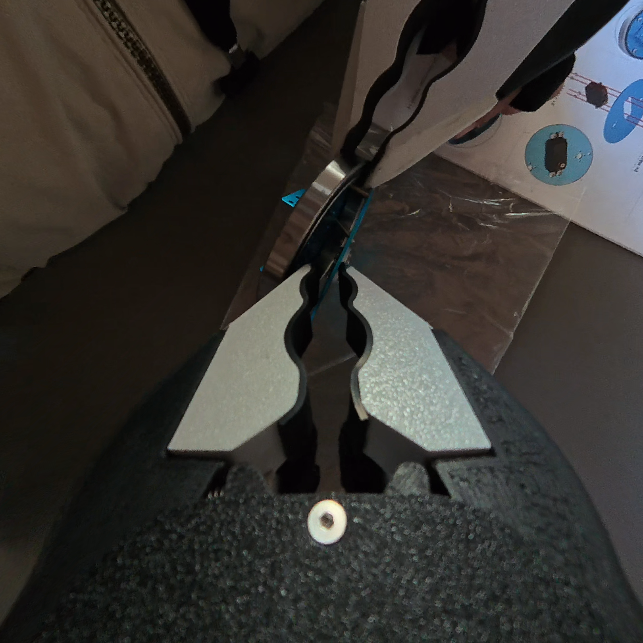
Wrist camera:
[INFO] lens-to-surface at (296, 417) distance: 7 cm
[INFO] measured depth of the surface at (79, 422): 24 cm
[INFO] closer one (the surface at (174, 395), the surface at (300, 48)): the surface at (174, 395)
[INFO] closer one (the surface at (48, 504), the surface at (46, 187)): the surface at (46, 187)
